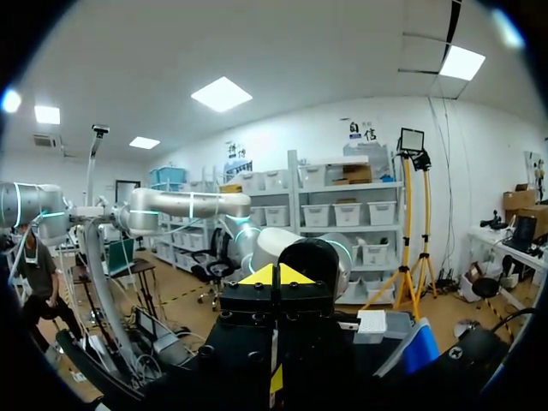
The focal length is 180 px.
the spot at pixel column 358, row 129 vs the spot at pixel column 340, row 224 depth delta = 1 ft
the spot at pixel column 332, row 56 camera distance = 4 ft
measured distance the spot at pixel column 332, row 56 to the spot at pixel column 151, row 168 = 18 ft
